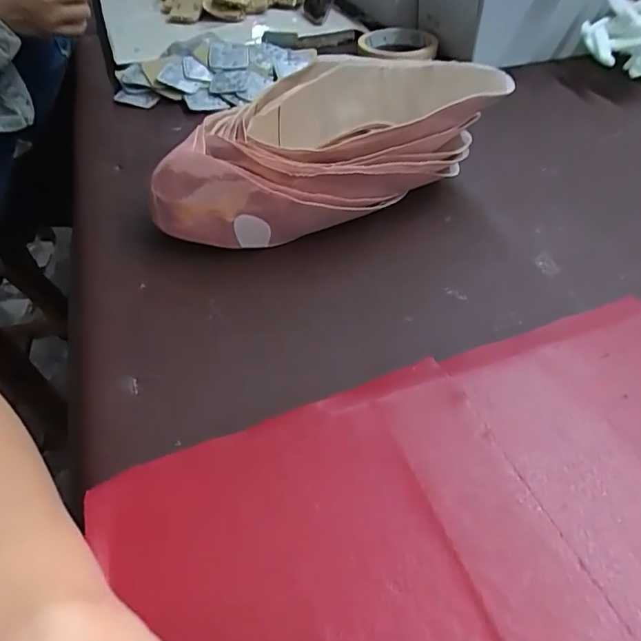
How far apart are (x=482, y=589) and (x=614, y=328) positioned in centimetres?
15.3

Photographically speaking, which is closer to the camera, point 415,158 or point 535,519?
point 535,519

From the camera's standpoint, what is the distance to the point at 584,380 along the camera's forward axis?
0.23 meters

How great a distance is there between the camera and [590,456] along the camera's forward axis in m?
0.21

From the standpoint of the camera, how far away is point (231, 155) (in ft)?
1.08

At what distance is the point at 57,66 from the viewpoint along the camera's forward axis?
70.1cm

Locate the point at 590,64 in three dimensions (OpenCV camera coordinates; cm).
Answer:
(27.0, -25.6, 49.4)

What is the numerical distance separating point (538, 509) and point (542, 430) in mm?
36

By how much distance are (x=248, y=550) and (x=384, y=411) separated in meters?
0.08

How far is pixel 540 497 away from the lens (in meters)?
0.20

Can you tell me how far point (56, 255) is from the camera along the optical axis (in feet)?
4.90

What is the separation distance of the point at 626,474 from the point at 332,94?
1.044ft

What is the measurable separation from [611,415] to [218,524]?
0.17 metres

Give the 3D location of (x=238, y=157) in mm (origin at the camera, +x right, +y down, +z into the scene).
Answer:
(-53, -105, 319)

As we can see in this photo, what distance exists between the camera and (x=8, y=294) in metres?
1.39

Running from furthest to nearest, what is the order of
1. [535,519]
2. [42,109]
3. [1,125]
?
[42,109] → [1,125] → [535,519]

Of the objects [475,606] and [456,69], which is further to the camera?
[456,69]

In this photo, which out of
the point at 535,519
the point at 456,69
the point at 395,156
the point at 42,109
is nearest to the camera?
the point at 535,519

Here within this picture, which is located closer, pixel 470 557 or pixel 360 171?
pixel 470 557

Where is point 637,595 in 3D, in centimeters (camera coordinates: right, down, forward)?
(10.9, 9.5, 17.0)

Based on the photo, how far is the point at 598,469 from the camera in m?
0.20

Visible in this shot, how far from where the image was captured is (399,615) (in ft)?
0.56

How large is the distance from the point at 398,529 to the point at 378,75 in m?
0.33
